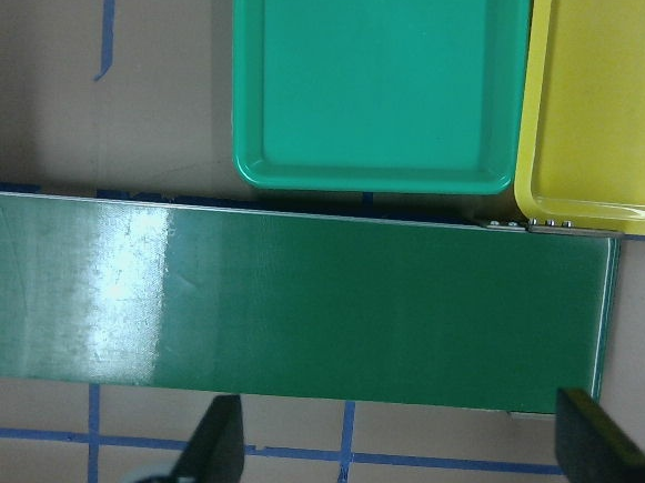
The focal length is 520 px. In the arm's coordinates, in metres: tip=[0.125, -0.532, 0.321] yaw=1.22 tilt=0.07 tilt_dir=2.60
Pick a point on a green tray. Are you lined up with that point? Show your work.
Green tray: pixel (381, 58)
Spot straight below the gripper: (369, 275)
Error right in the picture ~ 0.017 m
Error up in the picture ~ 0.188 m
Picture right, in the arm's axes = (cos(yaw), sin(yaw)) = (cos(1.22), sin(1.22)) = (0.344, 0.939)
Picture up, in the arm's axes = (-sin(yaw), cos(yaw)) = (-0.939, 0.344)
Move = error right * picture right + error up * picture up = 0.017 * (0.344, 0.939) + 0.188 * (-0.939, 0.344) = (-0.171, 0.081) m
New position = tip + move = (0.125, -0.532) + (-0.171, 0.081) = (-0.046, -0.451) m
Length of the move = sqrt((-0.171)**2 + 0.081**2) = 0.189 m
Lined up (within 0.02 m)? 0.189 >= 0.02, so no
